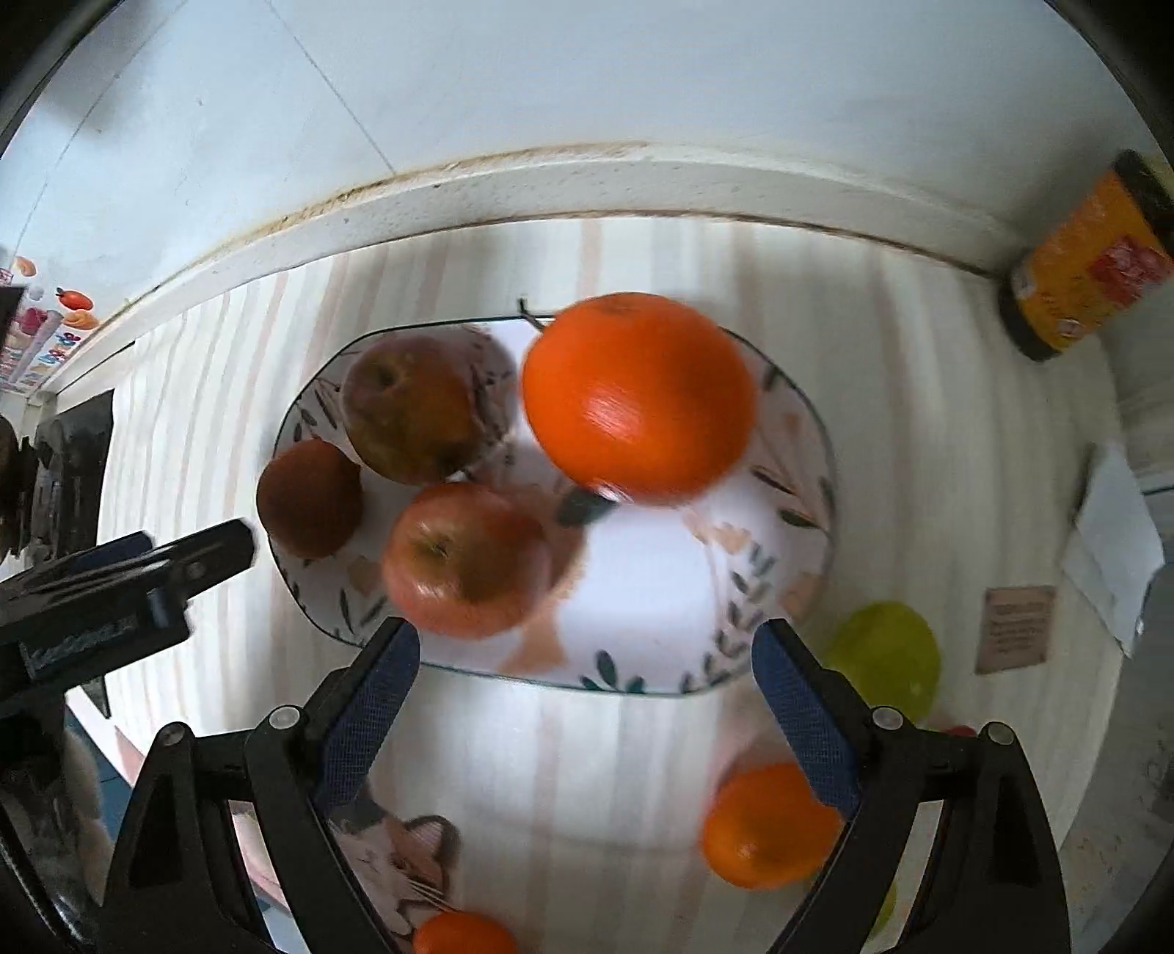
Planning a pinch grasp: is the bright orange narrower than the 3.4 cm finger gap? no
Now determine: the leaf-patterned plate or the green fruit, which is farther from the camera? leaf-patterned plate
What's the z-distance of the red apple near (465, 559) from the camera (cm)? 14.2
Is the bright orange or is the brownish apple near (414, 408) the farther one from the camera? brownish apple
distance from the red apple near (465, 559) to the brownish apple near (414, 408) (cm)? 6.0
